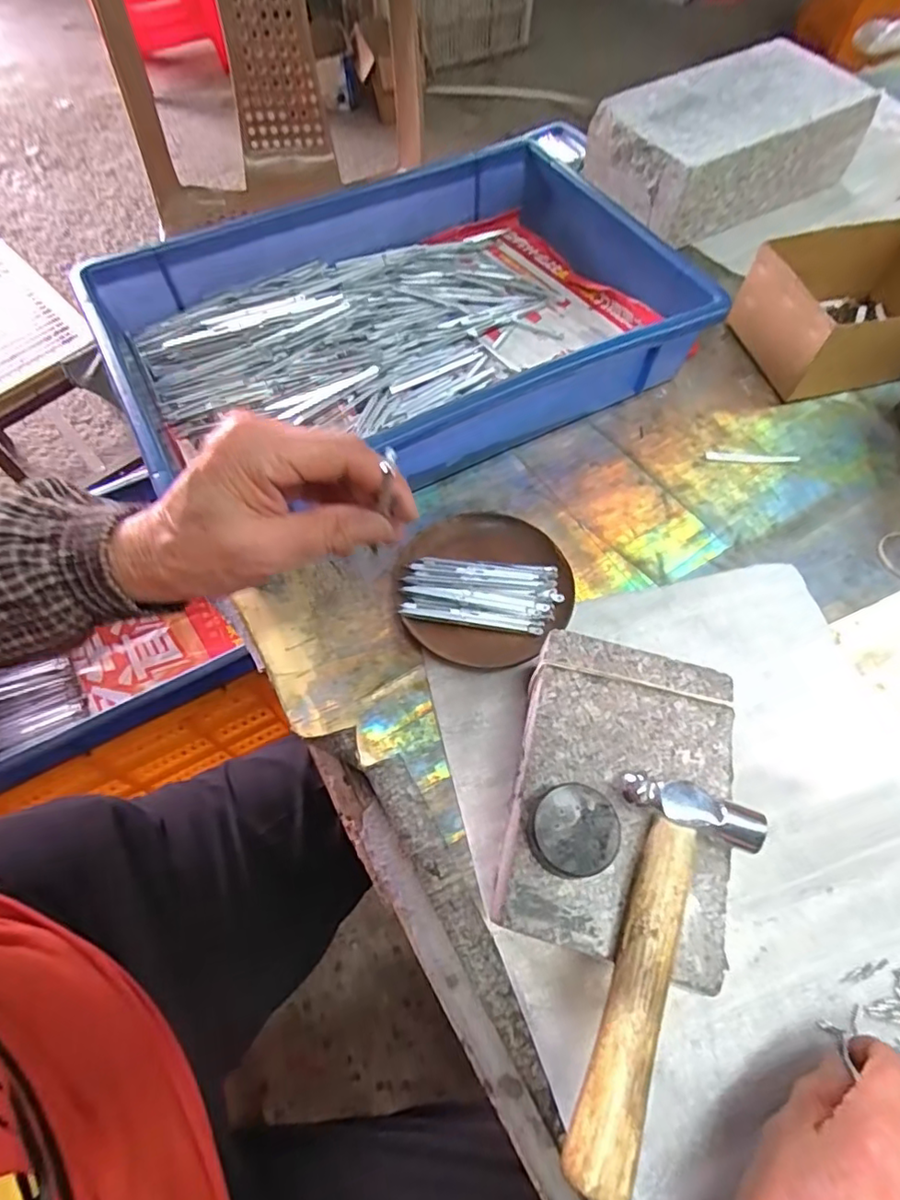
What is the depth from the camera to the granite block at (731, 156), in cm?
58.3
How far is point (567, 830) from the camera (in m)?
0.25
